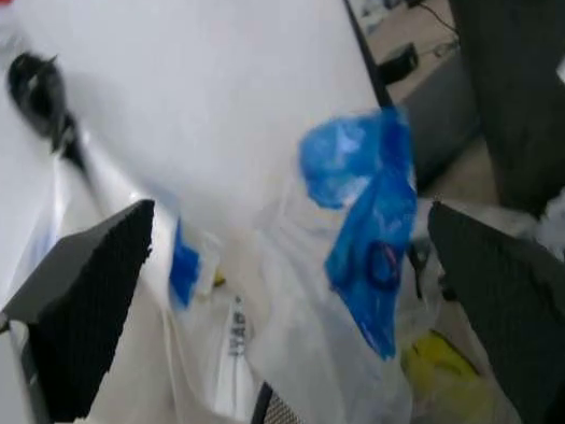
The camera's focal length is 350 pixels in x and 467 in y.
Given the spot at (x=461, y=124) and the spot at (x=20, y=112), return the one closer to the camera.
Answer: The spot at (x=20, y=112).
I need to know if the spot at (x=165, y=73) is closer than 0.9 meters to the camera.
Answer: Yes.
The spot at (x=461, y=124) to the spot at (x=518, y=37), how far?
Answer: Approximately 0.446 meters.
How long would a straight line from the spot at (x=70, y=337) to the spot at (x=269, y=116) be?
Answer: Approximately 0.482 meters.
